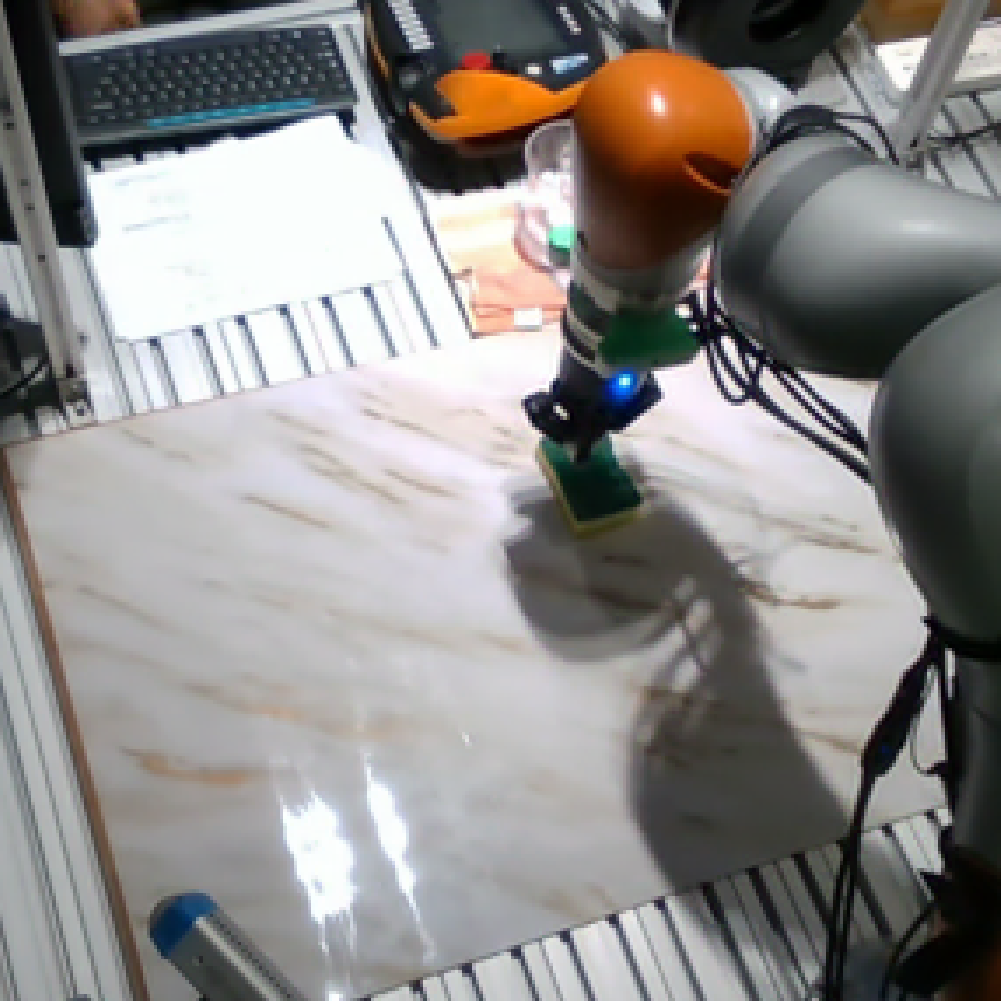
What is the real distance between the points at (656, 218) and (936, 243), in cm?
25.1
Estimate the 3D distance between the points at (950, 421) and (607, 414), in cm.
60.6
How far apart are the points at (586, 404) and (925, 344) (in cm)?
54.2
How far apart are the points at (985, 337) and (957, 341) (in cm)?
1.5
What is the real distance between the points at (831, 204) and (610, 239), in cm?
24.4
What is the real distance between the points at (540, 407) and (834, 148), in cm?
43.7
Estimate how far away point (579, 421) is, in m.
1.376
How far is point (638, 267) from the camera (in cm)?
116.5
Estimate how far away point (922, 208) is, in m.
0.919
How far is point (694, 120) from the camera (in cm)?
106.1
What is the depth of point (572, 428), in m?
1.397
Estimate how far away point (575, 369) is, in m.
1.313
